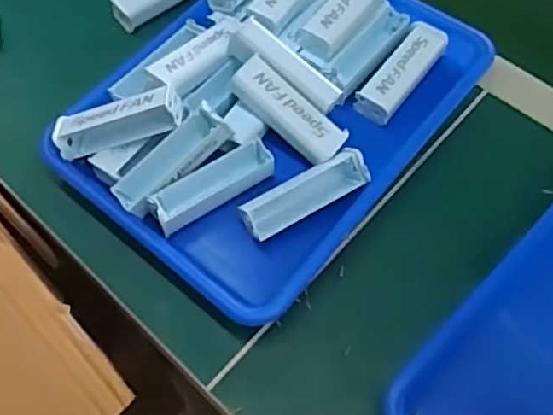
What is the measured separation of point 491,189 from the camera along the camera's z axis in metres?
0.51

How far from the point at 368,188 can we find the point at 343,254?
5.5cm

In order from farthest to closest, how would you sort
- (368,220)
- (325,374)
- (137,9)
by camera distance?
(137,9)
(368,220)
(325,374)

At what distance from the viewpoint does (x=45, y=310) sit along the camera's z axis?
1.319 ft

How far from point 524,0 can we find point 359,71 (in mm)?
593

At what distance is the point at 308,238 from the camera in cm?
47.8

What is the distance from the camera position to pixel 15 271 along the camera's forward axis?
1.298 ft

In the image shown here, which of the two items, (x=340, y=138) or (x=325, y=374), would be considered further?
(x=340, y=138)

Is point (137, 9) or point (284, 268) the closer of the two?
point (284, 268)

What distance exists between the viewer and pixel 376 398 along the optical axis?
0.43m

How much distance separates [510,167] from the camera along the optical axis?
0.52 metres

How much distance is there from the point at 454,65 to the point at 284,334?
277 millimetres

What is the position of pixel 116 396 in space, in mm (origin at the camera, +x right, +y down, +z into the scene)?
(-106, 125, 418)

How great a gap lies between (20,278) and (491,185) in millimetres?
364

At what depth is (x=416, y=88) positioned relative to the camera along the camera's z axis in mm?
542

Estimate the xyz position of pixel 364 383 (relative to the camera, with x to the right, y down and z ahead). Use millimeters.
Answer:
(61, 121, 439)

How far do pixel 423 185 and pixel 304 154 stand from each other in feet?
0.33

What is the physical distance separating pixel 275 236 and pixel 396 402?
0.14m

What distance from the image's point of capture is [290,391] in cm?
45.1

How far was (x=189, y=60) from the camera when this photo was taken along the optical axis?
51.4 cm

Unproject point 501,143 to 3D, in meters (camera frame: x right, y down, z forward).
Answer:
(0.190, -0.055, 0.529)

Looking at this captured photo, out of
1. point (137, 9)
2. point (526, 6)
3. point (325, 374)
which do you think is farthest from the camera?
point (526, 6)

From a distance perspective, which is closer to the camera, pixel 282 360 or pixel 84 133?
pixel 282 360
